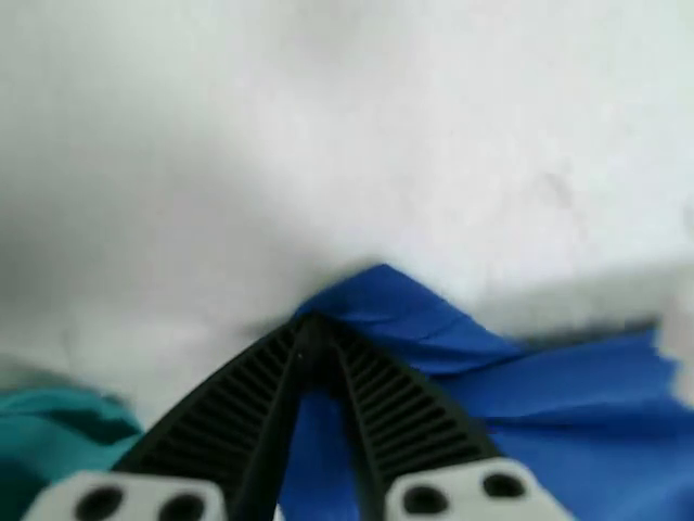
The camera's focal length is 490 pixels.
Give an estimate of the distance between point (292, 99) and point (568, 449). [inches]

The distance is about 4.6 in.

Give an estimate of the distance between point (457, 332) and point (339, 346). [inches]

The distance is about 1.2 in.

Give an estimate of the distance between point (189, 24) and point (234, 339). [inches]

The distance is about 2.7 in.

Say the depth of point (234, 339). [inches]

I'd estimate 4.6 in.

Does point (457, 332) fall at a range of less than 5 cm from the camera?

no

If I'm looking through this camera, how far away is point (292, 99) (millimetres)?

That's 90 mm.

